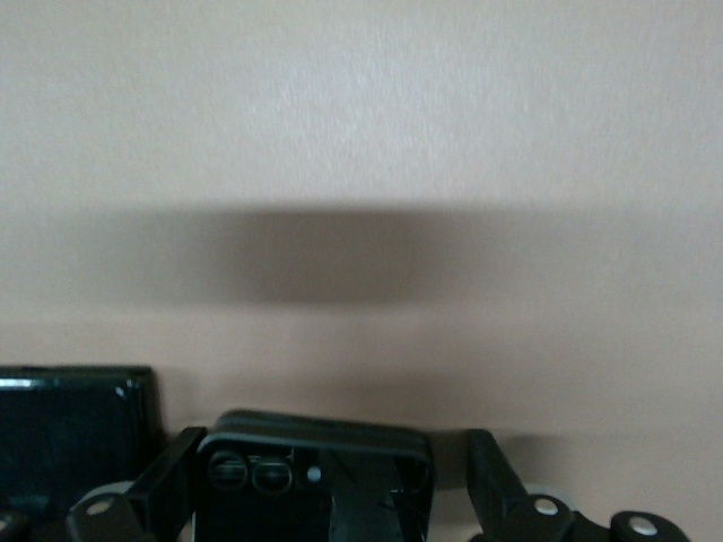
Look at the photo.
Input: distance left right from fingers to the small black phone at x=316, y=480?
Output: Just about 0.4 centimetres to the left.
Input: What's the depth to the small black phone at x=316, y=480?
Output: It's 12.8 centimetres away.
